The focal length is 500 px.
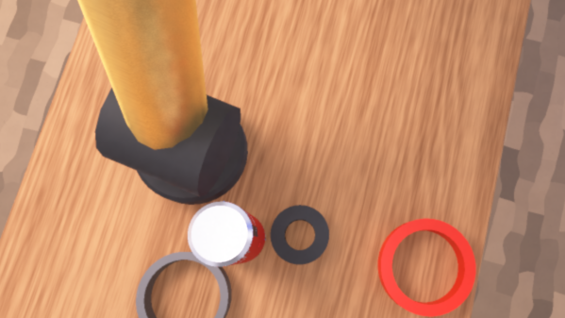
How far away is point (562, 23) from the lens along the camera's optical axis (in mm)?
1392

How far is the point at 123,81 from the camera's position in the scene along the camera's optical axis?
0.35m

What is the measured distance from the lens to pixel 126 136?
43.1 cm

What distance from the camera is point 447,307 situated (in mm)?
494

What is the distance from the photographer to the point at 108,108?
430mm

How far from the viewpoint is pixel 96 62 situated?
58.7 cm

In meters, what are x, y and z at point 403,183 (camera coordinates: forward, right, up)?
(0.544, 0.134, -0.027)

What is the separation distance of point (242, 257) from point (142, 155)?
0.400 ft

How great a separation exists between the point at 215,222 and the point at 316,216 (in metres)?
0.14

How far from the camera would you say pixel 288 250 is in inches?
20.41

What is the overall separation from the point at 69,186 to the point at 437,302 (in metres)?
0.41

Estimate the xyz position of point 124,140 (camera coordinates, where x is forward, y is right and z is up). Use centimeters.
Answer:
(43.3, -13.3, 1.6)

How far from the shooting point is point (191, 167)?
425mm

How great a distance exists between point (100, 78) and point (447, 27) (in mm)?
406
